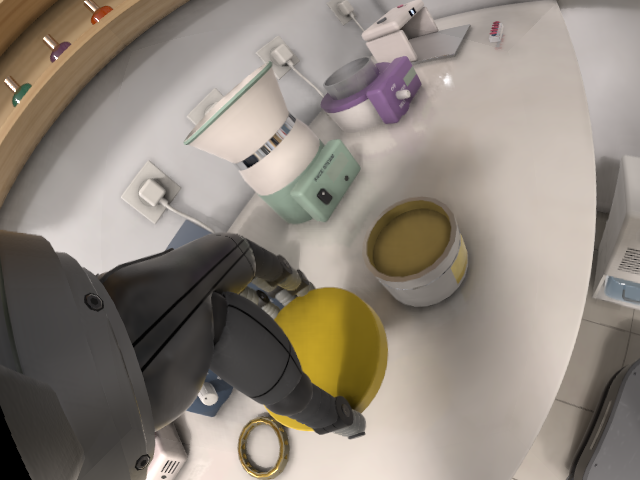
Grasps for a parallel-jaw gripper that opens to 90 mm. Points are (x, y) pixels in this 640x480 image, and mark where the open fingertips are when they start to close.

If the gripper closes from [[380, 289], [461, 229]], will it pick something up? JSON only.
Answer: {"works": true}

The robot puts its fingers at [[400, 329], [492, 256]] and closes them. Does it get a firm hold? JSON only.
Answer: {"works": false, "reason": "slips"}

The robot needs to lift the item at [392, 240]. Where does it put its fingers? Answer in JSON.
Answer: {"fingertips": [[379, 287], [464, 233]]}

